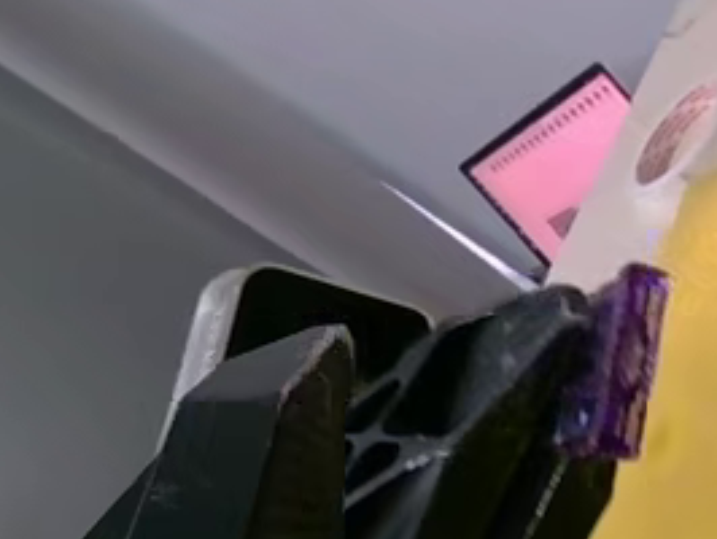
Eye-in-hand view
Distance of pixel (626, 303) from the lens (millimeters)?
109 mm
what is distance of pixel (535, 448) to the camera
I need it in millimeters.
116 mm
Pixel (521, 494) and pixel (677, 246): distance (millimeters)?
476 mm
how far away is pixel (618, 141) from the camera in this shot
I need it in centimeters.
80.1 cm
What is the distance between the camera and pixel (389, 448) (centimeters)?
12.4 cm
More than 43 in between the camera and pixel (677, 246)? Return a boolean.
False
